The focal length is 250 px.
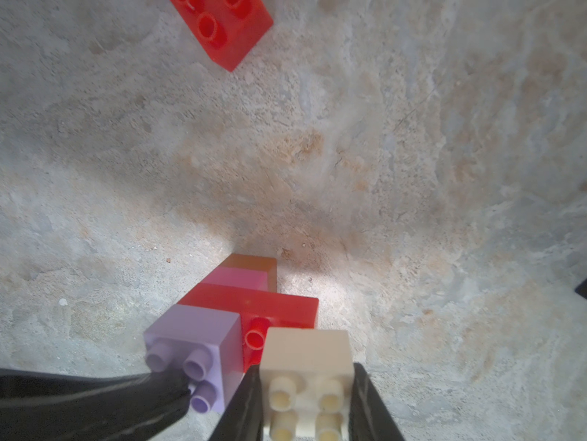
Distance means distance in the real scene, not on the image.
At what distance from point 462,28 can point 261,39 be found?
93 millimetres

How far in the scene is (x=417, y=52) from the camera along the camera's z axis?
0.383 ft

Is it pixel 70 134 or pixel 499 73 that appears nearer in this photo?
pixel 499 73

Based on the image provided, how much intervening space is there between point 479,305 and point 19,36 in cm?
31.0

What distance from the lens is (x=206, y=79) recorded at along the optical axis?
14.1 centimetres

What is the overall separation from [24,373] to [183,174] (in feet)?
0.353

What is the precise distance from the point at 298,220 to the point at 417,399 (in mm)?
144

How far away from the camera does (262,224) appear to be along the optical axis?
0.512 ft

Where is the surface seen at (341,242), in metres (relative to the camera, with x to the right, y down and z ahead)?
(0.029, 0.013, 0.148)

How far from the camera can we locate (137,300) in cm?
19.5

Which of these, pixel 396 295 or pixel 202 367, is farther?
pixel 396 295

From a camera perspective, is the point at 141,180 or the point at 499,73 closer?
the point at 499,73

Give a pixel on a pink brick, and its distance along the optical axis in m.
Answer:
[236, 278], 0.135 m

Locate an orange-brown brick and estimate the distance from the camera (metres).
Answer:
(251, 261), 0.156 metres

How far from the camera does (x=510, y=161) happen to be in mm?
118

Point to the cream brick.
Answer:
[309, 354]

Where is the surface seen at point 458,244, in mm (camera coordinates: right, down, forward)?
(92, 13, 133)

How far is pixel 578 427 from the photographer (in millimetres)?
144

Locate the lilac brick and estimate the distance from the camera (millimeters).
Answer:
[194,336], 92 millimeters

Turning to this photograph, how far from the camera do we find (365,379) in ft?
0.267

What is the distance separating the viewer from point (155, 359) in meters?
0.092
